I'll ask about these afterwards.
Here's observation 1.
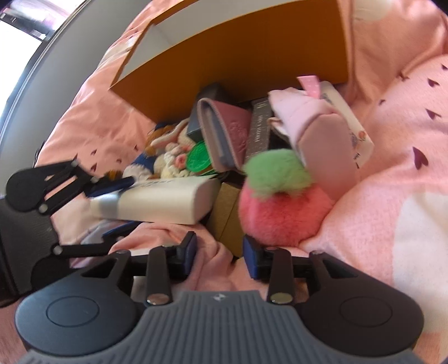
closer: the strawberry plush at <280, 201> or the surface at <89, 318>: surface at <89, 318>
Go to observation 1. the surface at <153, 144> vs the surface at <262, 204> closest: surface at <262, 204>
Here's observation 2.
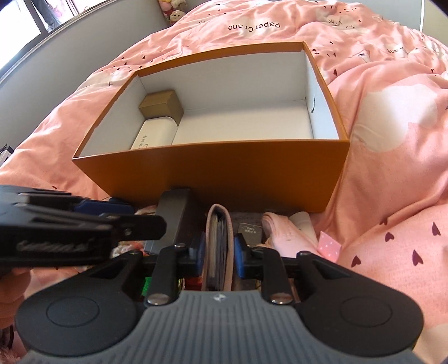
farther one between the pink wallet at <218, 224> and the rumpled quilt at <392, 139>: rumpled quilt
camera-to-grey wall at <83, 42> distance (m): 1.05
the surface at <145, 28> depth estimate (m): 1.51
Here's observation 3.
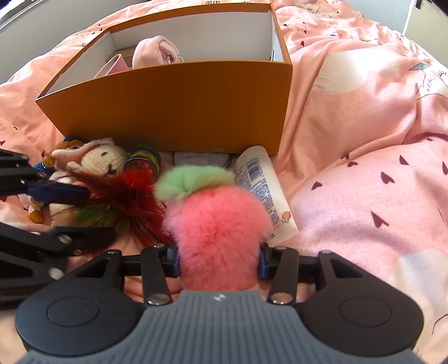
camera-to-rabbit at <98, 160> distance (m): 0.20
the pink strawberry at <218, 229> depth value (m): 0.10
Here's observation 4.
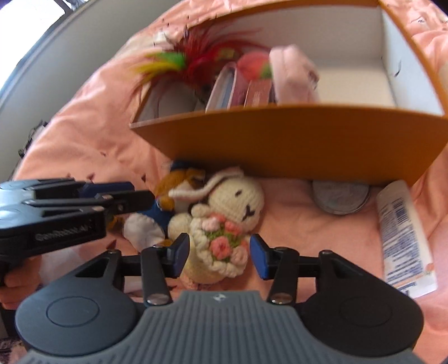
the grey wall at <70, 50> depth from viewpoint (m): 0.89
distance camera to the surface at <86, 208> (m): 0.11
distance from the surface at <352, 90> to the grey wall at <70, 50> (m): 1.56
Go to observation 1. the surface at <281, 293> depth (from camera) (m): 0.06
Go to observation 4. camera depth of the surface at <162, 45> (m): 0.44
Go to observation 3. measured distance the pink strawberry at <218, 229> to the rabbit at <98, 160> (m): 0.17
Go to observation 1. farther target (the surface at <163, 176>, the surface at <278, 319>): surface at <163, 176>
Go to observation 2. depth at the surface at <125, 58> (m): 0.61
